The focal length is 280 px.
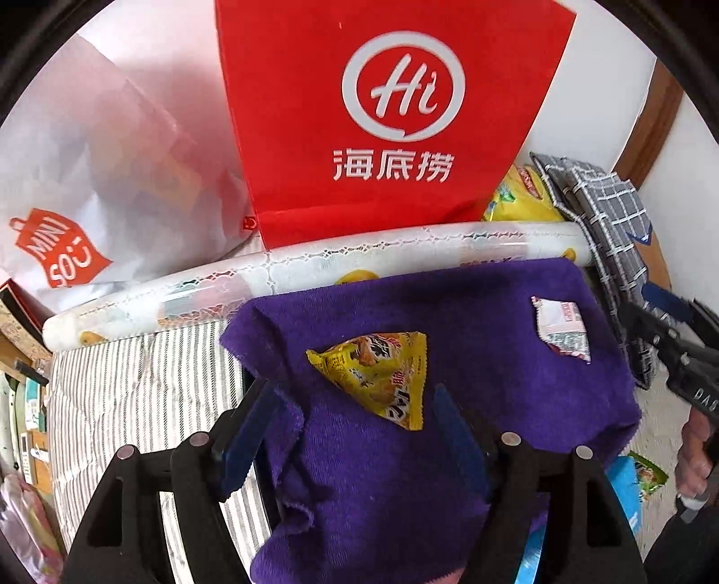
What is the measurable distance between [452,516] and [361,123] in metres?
0.28

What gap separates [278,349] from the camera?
18.8cm

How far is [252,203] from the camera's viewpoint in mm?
198

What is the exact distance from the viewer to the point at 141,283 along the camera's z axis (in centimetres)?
17.3

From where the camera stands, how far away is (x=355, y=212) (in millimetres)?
225

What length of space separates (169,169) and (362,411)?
0.745ft

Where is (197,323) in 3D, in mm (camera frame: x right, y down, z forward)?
(-126, 8, 195)

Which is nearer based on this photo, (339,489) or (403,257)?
(339,489)

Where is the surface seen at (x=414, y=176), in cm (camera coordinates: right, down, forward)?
(4.7, -10.9, 20.0)

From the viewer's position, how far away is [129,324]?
172 millimetres

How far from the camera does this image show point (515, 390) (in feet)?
0.64

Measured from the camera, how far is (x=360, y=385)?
6.05 inches

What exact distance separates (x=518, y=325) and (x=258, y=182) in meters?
0.25

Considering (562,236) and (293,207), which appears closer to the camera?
(293,207)

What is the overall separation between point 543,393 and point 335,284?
201 millimetres

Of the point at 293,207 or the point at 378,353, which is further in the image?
the point at 293,207

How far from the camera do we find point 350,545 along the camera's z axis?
13.5 centimetres

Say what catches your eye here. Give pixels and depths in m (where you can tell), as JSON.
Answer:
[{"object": "yellow packet", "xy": [378, 382], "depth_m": 0.157}, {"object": "purple towel", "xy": [450, 449]}]
